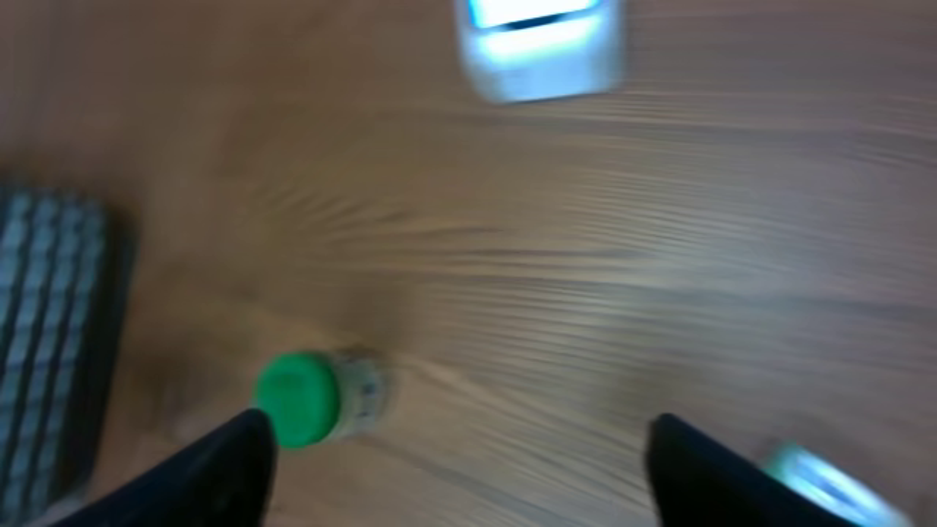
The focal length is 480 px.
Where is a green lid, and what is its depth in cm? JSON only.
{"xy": [297, 395], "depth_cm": 33.2}
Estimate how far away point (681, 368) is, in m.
0.313
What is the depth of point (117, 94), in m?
0.617
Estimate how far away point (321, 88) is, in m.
0.476
